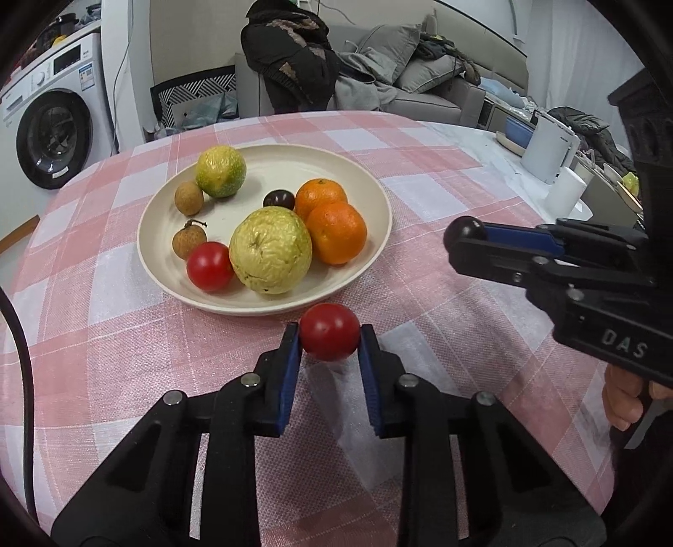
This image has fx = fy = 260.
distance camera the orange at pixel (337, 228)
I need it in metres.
0.159 m

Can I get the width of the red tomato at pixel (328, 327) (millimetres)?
27 mm

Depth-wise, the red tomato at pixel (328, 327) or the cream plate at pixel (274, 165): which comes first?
The red tomato

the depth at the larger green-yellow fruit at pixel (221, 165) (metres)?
0.193 m

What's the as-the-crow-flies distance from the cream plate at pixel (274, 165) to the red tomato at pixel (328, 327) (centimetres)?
20.7 cm

